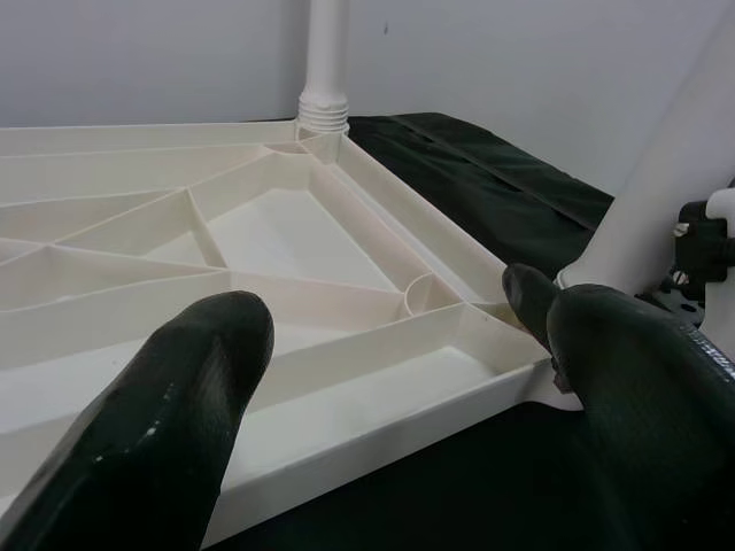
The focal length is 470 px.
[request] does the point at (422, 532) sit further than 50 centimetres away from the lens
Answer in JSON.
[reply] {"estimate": false}
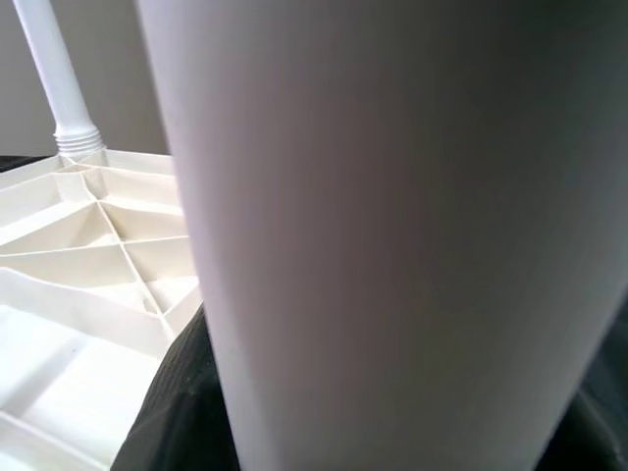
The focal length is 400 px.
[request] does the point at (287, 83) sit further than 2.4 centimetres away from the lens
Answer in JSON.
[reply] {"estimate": true}
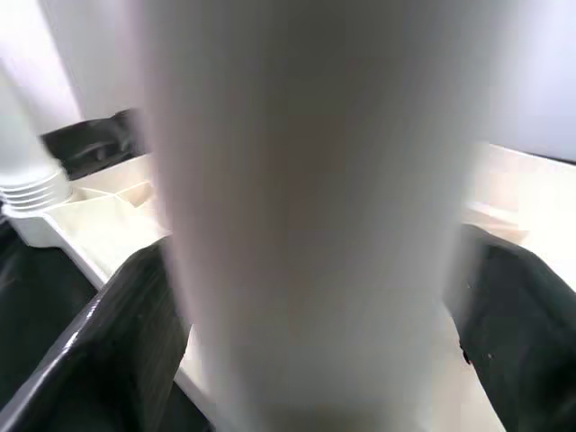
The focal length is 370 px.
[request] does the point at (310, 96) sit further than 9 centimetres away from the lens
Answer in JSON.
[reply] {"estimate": false}
